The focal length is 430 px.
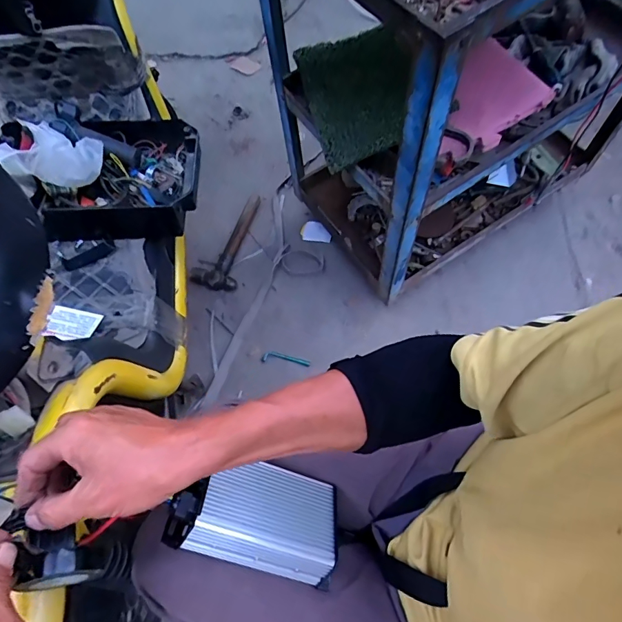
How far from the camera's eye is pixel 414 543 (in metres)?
0.465

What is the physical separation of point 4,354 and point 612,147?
5.097 ft

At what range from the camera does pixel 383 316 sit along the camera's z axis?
1014 millimetres

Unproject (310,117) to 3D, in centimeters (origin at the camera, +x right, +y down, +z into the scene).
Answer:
(-0.1, -34.6, 77.2)

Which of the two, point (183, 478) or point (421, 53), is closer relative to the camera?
point (183, 478)

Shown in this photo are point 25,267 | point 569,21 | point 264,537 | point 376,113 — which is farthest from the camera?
point 569,21

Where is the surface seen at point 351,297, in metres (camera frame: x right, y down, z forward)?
(0.098, -0.033, 1.046)

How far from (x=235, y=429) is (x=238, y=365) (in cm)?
70.0

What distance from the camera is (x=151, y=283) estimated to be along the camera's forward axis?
0.696 meters

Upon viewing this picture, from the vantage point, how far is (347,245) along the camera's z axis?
1024mm

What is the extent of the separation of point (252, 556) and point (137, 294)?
42.7 cm

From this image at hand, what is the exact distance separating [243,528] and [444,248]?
31.08 inches

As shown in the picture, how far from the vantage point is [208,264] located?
3.669 feet

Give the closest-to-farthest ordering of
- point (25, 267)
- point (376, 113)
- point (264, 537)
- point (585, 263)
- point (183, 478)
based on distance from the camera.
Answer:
point (183, 478) < point (25, 267) < point (264, 537) < point (376, 113) < point (585, 263)

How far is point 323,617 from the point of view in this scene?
1.447ft

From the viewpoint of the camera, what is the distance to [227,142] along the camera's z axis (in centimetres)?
122.4

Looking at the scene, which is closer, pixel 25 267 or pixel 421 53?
pixel 25 267

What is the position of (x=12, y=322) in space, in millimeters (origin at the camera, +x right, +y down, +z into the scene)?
(-225, 9, 324)

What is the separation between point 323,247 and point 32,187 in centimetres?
63.9

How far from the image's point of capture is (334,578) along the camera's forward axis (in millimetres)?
468

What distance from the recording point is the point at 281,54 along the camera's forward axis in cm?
73.5

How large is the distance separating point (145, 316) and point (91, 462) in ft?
1.293
